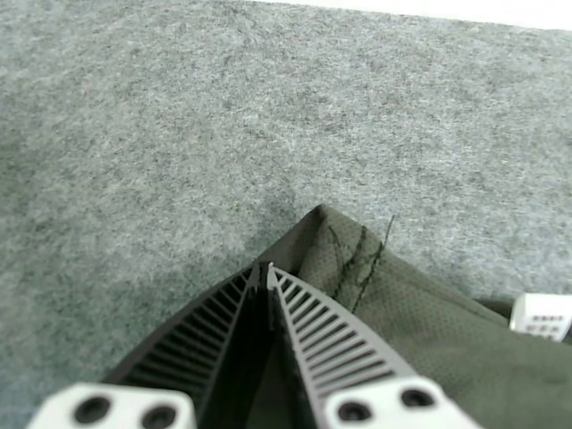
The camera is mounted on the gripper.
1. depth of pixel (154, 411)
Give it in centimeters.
7.1 cm from the camera.
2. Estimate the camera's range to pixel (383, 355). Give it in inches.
It's roughly 3.4 in from the lens.
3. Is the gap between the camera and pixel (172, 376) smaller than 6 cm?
No
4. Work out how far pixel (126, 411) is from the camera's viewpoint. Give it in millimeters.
Estimated at 69 mm.
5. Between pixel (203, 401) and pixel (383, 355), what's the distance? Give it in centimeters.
approx 3.9 cm
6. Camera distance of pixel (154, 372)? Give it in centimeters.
8.6 cm from the camera.
